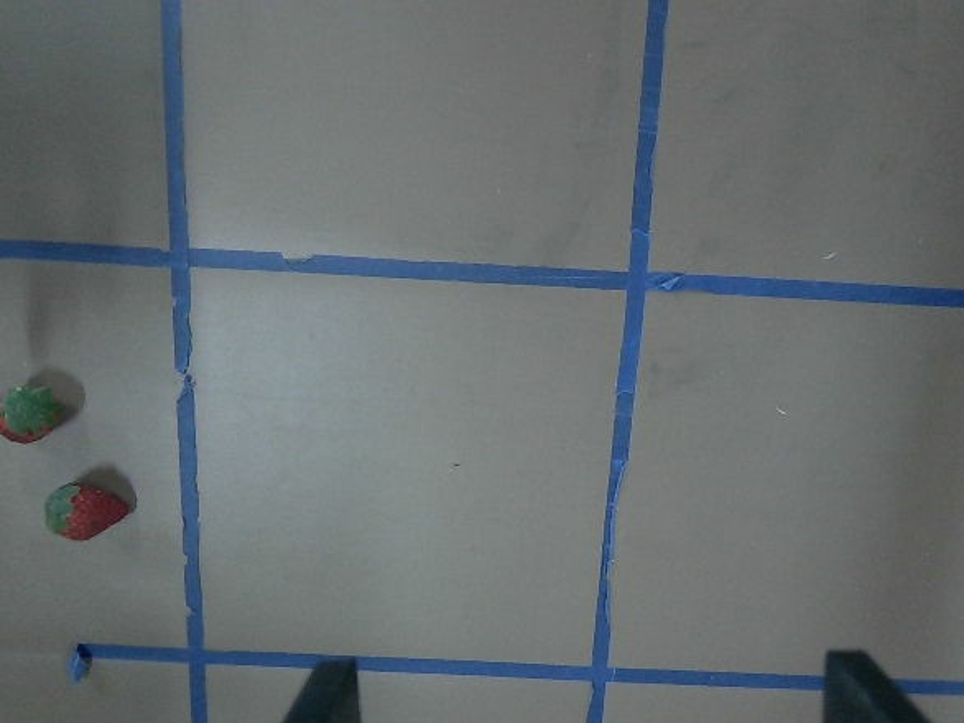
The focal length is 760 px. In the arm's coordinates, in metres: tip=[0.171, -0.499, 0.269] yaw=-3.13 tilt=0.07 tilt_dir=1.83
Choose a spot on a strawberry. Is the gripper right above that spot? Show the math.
Strawberry: at (78, 511)
Where the gripper would land: (547, 421)
Error right in the picture ≈ -0.250 m
Error up in the picture ≈ -0.038 m
Picture right, in the arm's axes = (cos(yaw), sin(yaw)) = (cos(-3.13), sin(-3.13)) = (-1.000, -0.012)
Picture up, in the arm's axes = (-sin(yaw), cos(yaw)) = (0.012, -1.000)
Move = error right × picture right + error up × picture up = -0.250 × (-1.000, -0.012) + (-0.038) × (0.012, -1.000) = (0.250, 0.041) m
Target = tip + move = (0.171, -0.499) + (0.250, 0.041) = (0.421, -0.458) m
Length of the move = √(0.250² + 0.041²) = 0.253 m
Lined up (within 0.02 m)? 0.253 ≥ 0.02, so no
